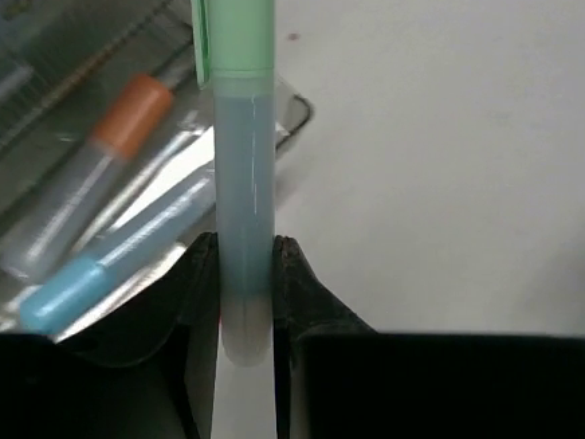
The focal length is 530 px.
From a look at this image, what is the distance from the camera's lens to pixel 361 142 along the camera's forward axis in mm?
352

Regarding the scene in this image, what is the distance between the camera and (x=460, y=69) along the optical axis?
368mm

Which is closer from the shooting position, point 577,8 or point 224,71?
point 224,71

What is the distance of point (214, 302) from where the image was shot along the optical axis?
0.115 meters

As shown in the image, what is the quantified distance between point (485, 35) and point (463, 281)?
17.5cm

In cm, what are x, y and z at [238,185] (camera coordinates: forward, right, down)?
(12.8, -1.3, -0.8)

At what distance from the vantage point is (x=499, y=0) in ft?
1.247

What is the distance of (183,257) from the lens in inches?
4.88

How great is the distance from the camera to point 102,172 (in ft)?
0.836

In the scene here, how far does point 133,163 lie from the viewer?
0.318 m

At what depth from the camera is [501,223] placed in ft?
1.171

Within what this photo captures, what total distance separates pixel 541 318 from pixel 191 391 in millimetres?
323

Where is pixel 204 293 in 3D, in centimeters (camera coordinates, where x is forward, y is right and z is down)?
(10.2, -1.7, 1.4)

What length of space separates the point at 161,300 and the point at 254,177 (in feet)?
0.139

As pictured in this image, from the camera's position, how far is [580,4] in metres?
0.388

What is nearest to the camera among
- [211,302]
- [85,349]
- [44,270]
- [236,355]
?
[85,349]

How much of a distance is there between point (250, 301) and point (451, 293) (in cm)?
23.6

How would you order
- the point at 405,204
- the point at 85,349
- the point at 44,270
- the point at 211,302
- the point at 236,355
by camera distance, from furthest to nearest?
the point at 405,204, the point at 44,270, the point at 236,355, the point at 211,302, the point at 85,349

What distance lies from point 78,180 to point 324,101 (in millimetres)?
172

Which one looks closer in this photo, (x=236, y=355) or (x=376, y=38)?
(x=236, y=355)

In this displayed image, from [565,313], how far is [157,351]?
348 millimetres

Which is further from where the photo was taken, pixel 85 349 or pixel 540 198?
pixel 540 198

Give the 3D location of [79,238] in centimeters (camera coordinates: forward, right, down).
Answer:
(26.3, -10.8, 0.9)
